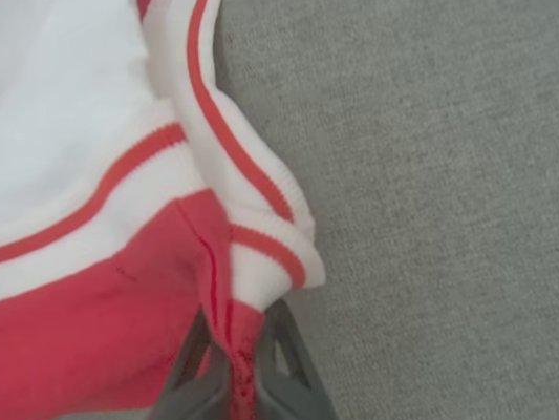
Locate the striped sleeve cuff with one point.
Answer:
[264,265]

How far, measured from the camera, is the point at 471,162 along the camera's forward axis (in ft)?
0.52

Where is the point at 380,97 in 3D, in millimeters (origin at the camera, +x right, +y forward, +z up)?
(31, 169, 34)

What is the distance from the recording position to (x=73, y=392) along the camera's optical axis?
6.22 inches

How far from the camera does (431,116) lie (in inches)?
6.47

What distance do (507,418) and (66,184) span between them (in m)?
0.15

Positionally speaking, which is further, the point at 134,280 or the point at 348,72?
the point at 348,72

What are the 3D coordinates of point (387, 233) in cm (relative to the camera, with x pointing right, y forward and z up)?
(3.2, 15.6, -0.7)

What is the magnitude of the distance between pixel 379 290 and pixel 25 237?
0.11 metres

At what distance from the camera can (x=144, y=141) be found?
5.83 inches

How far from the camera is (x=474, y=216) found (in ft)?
0.51

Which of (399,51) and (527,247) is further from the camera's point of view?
(399,51)

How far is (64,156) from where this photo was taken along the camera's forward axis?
0.16m

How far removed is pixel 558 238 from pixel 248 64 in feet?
0.36

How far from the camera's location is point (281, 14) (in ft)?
0.60

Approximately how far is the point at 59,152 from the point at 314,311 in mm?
94

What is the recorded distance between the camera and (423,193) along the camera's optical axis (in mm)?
158
